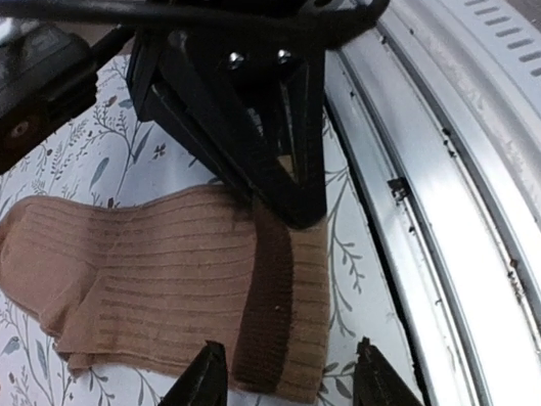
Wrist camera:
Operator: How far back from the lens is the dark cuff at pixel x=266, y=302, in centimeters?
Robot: 12.0 centimeters
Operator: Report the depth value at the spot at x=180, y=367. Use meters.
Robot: 0.134 meters
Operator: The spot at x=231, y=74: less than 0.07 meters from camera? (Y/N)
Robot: N
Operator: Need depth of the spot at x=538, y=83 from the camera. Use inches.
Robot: 4.9 inches
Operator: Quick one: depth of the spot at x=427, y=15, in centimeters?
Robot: 16.8 centimeters
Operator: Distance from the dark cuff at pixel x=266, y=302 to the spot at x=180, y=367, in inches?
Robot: 2.1 inches
